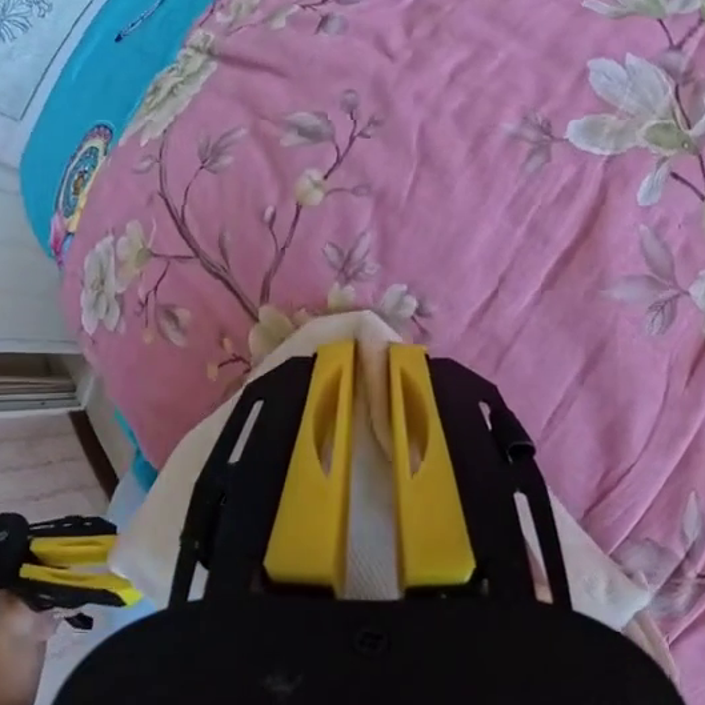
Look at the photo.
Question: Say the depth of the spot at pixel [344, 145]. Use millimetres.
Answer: 212 millimeters

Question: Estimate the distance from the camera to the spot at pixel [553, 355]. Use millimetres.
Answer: 170 millimeters

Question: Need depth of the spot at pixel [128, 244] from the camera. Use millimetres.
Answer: 308 millimeters

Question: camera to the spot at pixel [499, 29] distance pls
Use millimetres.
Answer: 173 millimeters

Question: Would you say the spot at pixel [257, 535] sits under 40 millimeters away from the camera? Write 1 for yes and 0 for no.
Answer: 0

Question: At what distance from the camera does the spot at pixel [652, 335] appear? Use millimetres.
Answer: 149 millimeters

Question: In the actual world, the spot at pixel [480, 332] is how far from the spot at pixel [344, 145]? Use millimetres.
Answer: 141 millimeters

